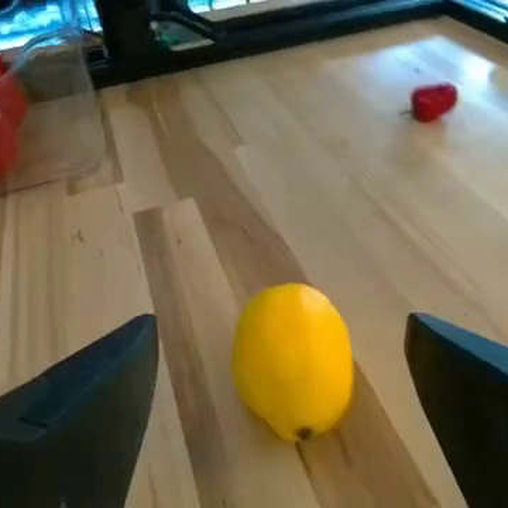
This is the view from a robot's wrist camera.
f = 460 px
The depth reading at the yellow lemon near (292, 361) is 177 millimetres.
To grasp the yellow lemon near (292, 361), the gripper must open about 49 millimetres.
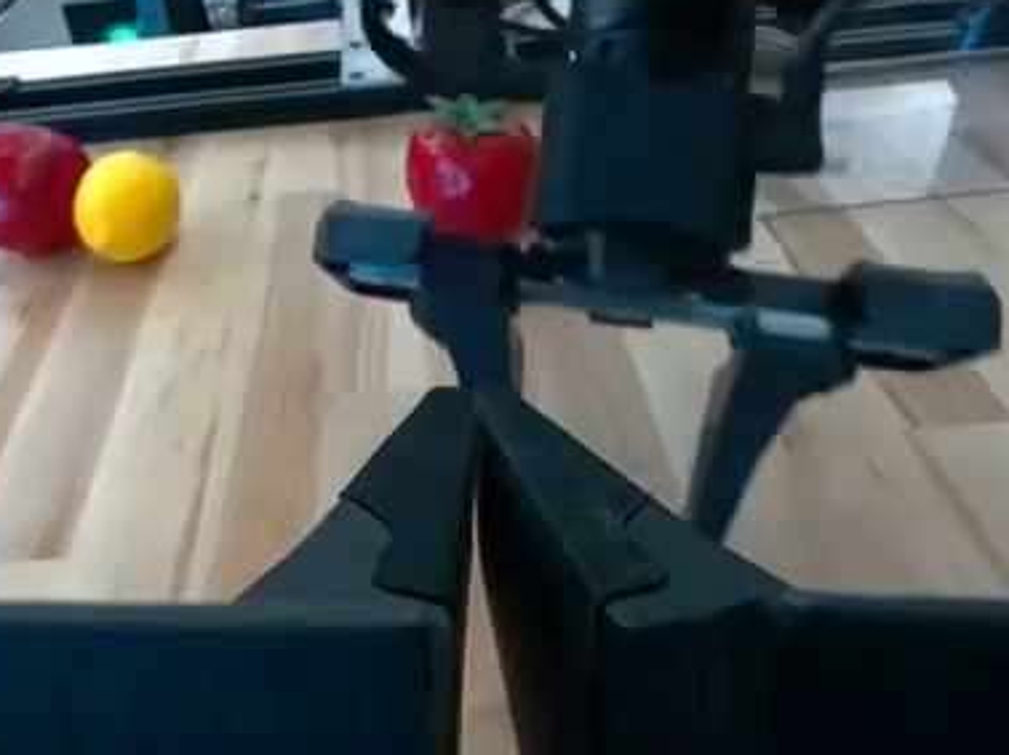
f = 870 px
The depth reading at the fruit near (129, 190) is 439 millimetres.
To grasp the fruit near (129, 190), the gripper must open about 53 millimetres.
